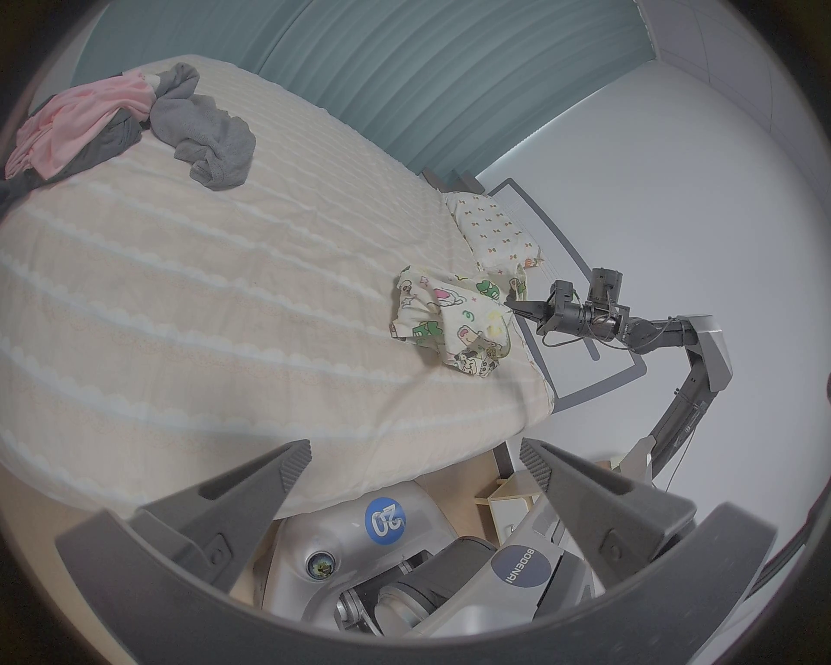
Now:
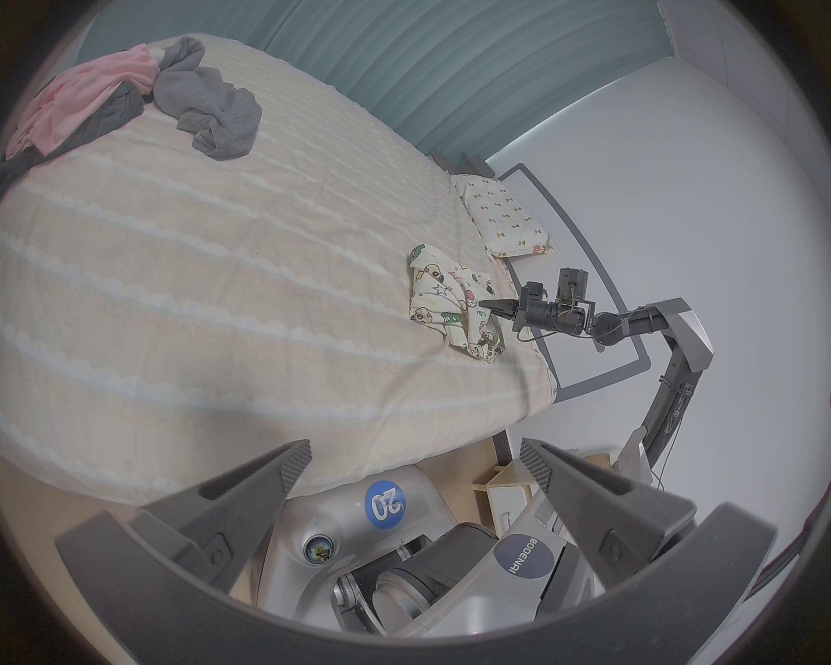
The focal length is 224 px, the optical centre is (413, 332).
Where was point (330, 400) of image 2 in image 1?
[328, 421]
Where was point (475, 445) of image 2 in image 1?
[473, 459]
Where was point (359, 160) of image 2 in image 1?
[351, 184]
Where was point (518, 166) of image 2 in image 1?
[507, 181]
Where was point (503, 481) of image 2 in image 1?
[505, 494]
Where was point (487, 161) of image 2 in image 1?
[477, 178]
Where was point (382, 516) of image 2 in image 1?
[382, 532]
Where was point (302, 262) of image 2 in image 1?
[298, 290]
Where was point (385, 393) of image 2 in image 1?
[380, 413]
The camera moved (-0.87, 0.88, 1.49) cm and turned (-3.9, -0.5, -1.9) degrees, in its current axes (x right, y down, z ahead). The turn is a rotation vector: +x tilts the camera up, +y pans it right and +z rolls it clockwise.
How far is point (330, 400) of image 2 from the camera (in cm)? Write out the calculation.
Same point in image 1: (328, 421)
Lens distortion: small
With the camera's turn undone = (328, 421) rotated by (3.9, 0.5, 1.9) degrees = (330, 401)
Parallax in y = 401 - 400 = 1 px, too small to triangulate
Depth by eye ~ 22.1 cm
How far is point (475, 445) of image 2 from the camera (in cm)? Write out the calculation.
Same point in image 1: (473, 459)
Lens distortion: too large to triangulate
Depth by eye ~ 104.2 cm
